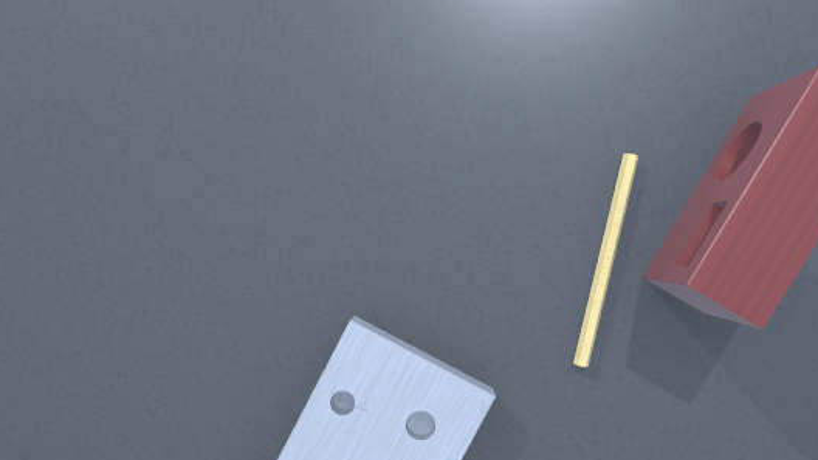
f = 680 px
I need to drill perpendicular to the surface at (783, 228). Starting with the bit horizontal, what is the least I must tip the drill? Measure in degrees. 90 deg
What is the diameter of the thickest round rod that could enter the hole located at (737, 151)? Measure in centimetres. 2.4 cm
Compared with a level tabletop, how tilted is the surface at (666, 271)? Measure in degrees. 90 deg
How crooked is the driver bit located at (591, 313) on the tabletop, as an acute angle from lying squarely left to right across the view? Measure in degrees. 78 deg
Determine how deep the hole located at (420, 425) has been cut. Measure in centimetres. 0.7 cm
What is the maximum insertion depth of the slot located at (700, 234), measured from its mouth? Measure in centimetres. 0.4 cm
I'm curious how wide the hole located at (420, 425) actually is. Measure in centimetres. 1.1 cm
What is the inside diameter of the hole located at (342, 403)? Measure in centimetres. 0.9 cm
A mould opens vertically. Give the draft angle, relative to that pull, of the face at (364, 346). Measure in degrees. 90 deg
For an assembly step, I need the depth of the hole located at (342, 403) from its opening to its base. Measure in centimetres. 0.8 cm
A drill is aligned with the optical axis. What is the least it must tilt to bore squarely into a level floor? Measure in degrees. 3 deg
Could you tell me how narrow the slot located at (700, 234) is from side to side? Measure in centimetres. 1.3 cm
